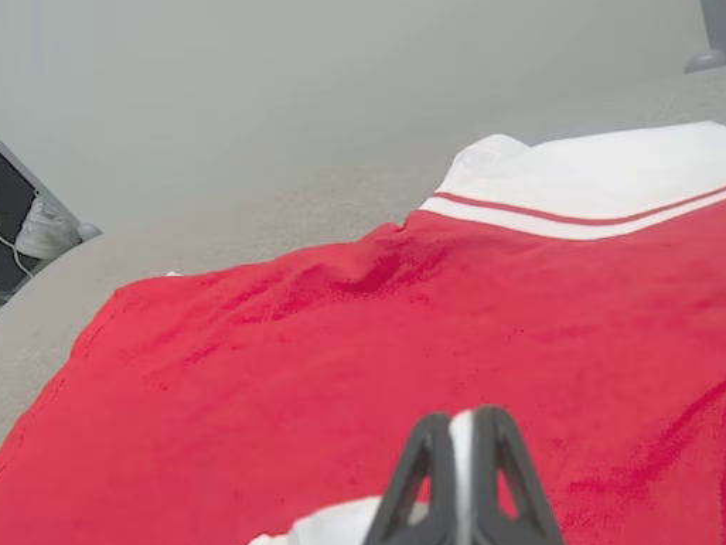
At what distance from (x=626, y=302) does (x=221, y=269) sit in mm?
290

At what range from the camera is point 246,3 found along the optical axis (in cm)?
80.9

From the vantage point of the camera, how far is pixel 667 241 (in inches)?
10.16

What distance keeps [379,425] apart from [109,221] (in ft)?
3.327

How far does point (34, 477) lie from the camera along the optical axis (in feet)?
1.248

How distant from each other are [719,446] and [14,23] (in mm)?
1004

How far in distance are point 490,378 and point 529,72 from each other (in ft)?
1.768

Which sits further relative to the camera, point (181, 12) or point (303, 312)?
point (181, 12)

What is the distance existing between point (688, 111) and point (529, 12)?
1.210 ft

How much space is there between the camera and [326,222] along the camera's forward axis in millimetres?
449

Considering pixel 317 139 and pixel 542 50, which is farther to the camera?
pixel 317 139

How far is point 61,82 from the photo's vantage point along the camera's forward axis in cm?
100.9

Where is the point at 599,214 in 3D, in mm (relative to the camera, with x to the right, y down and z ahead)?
(100, -25, 293)

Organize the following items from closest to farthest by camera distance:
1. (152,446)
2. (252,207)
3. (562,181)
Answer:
(562,181) → (152,446) → (252,207)

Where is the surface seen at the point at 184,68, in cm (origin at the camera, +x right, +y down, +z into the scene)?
(-20.8, -23.9, 90.6)

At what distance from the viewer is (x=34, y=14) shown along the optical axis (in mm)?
942

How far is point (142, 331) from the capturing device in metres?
0.441

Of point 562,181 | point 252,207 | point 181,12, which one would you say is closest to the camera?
point 562,181

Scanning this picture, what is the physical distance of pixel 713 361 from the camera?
211 millimetres

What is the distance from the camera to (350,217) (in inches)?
17.26

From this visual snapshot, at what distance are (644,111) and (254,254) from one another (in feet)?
0.820

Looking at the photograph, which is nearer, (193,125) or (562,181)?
(562,181)

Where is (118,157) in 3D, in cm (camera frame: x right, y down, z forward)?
(-34.1, -15.7, 106.8)
